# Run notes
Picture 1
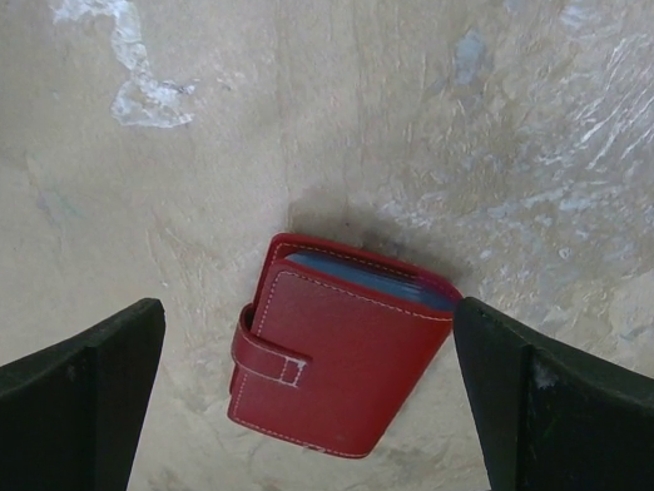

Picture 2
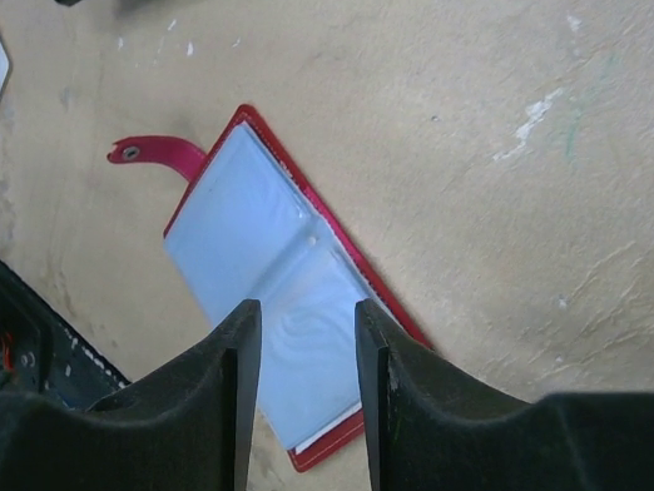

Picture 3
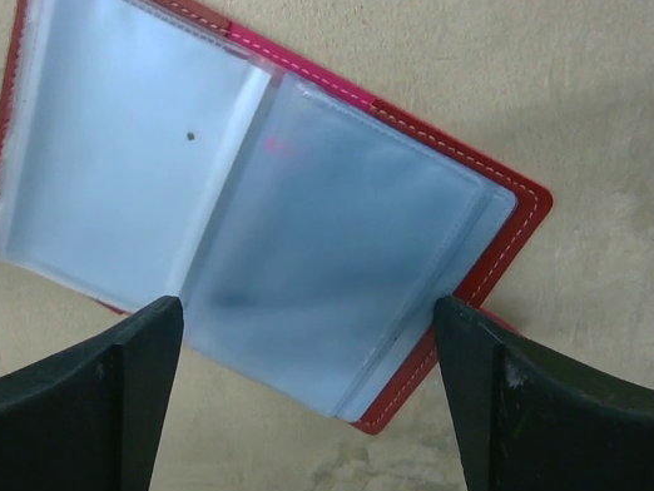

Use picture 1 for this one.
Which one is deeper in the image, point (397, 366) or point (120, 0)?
point (397, 366)
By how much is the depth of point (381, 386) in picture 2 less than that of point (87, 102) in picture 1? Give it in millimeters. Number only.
95
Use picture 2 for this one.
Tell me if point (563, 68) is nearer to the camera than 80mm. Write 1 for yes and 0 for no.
0
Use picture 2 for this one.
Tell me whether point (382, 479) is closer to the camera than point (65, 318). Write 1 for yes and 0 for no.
1
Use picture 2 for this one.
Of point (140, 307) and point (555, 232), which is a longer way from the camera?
point (140, 307)
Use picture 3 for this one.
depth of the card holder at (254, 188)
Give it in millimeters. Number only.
144
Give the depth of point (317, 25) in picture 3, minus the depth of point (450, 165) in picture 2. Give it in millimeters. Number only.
-54
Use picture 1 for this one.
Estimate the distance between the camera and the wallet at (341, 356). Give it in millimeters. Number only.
193
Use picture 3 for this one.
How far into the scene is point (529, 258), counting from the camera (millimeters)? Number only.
148
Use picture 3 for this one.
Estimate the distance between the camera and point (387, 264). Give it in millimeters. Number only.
149
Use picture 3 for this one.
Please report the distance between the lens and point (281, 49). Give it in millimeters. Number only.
134
